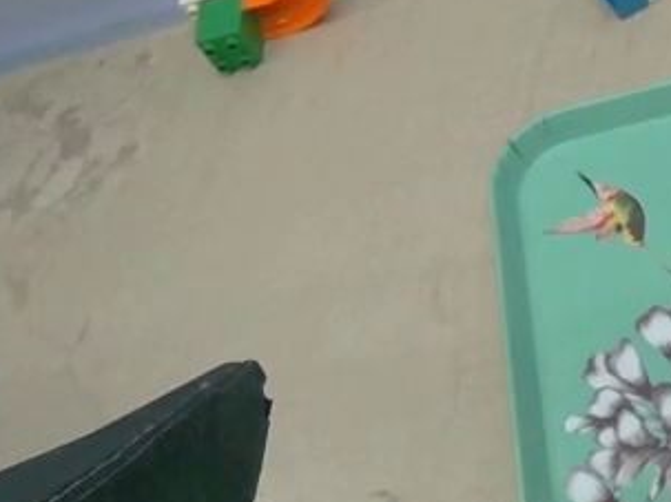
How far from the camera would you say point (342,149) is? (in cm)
Roughly 58.8 cm
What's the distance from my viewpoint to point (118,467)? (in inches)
Roughly 4.1 in
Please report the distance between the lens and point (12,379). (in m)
Roughly 0.611 m
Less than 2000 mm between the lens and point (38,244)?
Yes
